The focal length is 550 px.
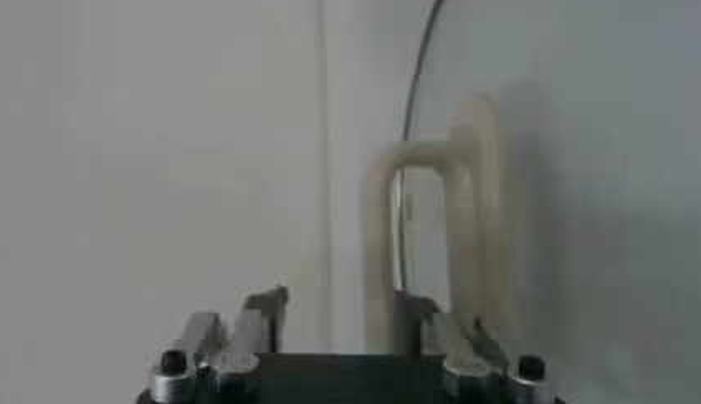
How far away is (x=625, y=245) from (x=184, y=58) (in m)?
0.42

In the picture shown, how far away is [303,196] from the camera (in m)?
0.53

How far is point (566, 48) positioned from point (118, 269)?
16.98 inches

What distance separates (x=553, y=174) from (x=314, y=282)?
34.7 centimetres

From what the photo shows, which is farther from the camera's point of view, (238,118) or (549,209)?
(238,118)

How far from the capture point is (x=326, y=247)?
53.8 cm

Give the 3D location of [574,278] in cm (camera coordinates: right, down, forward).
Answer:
(8.6, 2.9, 21.7)

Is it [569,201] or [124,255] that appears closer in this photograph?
[569,201]

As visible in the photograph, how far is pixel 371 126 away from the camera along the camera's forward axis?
412mm

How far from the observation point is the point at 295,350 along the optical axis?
539 millimetres

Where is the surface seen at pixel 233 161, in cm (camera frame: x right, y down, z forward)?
(-11.2, -3.9, 51.5)

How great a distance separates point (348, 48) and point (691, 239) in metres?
0.34

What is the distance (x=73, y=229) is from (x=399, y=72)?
0.33m

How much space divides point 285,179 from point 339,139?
0.07m

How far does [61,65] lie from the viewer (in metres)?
0.48

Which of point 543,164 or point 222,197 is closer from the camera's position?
point 543,164

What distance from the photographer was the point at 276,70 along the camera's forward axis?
0.52 metres

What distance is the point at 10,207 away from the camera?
474 millimetres

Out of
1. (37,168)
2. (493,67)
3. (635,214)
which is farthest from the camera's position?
(37,168)

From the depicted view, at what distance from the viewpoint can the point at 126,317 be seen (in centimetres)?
50.2

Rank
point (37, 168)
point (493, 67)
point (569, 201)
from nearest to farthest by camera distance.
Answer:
point (569, 201) < point (493, 67) < point (37, 168)

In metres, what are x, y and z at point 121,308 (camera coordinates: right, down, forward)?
(-0.214, 0.100, 0.501)

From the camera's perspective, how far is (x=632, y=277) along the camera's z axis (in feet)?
0.62
